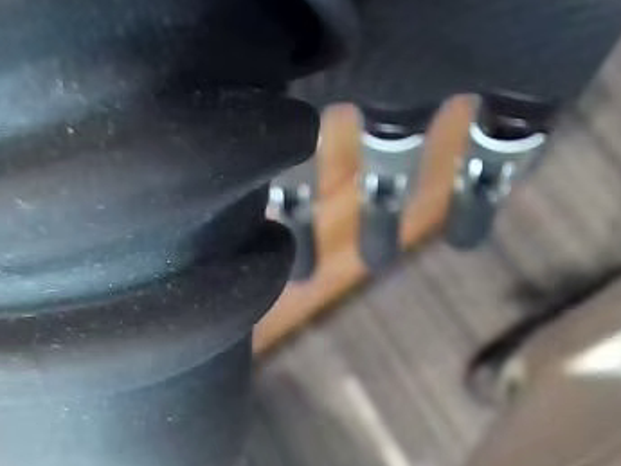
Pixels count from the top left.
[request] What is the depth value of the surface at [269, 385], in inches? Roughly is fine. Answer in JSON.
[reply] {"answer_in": 24}
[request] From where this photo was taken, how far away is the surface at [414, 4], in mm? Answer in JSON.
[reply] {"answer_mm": 66}
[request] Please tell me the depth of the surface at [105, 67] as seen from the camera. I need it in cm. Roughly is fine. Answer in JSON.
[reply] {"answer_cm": 5}
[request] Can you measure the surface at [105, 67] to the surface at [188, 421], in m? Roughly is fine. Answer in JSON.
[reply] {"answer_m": 0.04}
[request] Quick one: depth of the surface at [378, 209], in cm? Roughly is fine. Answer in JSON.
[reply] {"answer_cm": 17}
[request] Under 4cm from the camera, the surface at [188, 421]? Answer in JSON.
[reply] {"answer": false}
